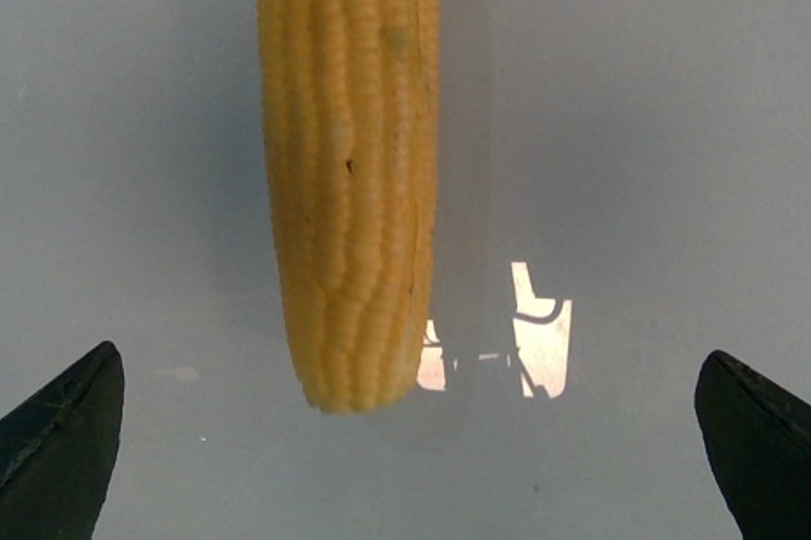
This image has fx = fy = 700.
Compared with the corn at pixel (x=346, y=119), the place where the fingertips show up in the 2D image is lower.
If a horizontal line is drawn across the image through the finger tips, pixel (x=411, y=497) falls below it.
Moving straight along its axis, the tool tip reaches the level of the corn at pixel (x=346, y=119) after 86 millimetres.
